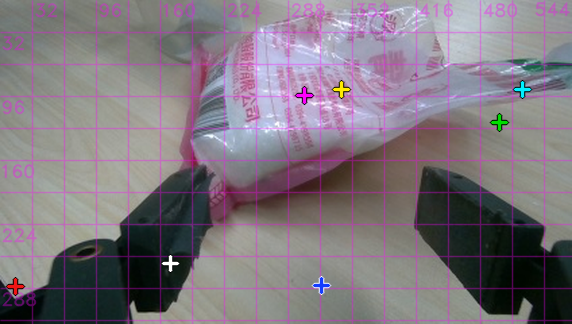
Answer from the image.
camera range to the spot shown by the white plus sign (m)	0.071
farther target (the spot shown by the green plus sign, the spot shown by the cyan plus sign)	spot shown by the green plus sign
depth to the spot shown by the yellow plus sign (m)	0.149
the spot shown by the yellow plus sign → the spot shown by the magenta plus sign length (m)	0.021
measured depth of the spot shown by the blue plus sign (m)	0.140
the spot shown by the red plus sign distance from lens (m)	0.141
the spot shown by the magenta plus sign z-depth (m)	0.143
